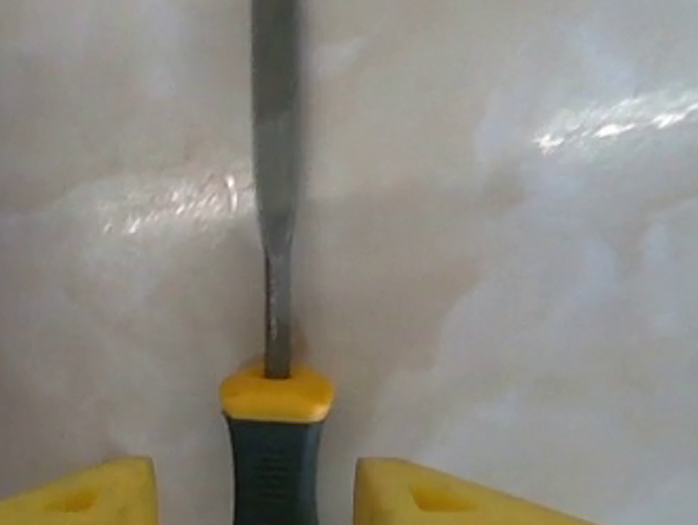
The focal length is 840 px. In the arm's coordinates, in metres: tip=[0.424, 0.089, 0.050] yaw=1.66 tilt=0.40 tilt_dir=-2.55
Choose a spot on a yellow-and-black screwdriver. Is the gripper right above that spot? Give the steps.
Yellow-and-black screwdriver: pixel (276, 515)
Where the gripper would land: (293, 405)
Offset right in the picture: about -0.003 m
Offset up in the picture: about -0.017 m
Picture right, in the arm's axes = (cos(yaw), sin(yaw)) = (cos(1.66), sin(1.66)) = (-0.089, 0.996)
Picture up, in the arm's axes = (-sin(yaw), cos(yaw)) = (-0.996, -0.089)
Move = offset right * picture right + offset up * picture up = -0.003 * (-0.089, 0.996) + (-0.017) * (-0.996, -0.089) = (0.017, -0.001) m
Target = tip + move = (0.424, 0.089) + (0.017, -0.001) = (0.441, 0.088) m
Distance to move = sqrt(0.017^2 + (-0.001)^2) = 0.017 m
Lined up (within 0.02 m)? 0.017 < 0.02, so yes
